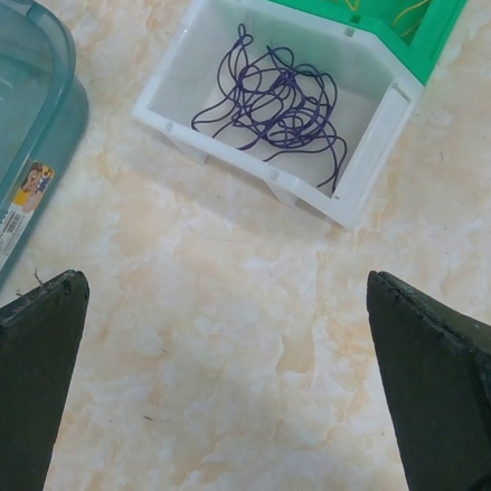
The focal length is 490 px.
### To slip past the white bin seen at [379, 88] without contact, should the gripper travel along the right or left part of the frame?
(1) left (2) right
(1)

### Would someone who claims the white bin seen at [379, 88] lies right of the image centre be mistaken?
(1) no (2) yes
(1)

